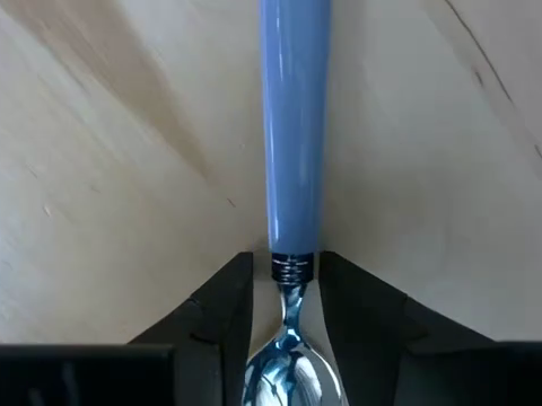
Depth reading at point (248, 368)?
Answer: 11.4 centimetres.
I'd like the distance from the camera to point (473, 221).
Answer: 10.9 centimetres.
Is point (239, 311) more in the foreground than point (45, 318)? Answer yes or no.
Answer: Yes.
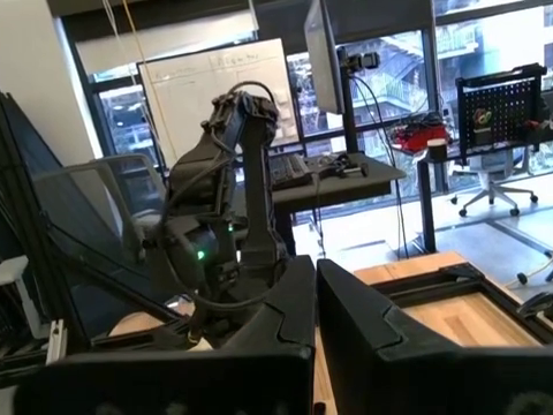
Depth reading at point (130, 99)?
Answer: 336.6 centimetres.
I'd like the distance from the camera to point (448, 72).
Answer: 347.0 centimetres.
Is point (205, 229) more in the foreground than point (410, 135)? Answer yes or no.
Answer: Yes.
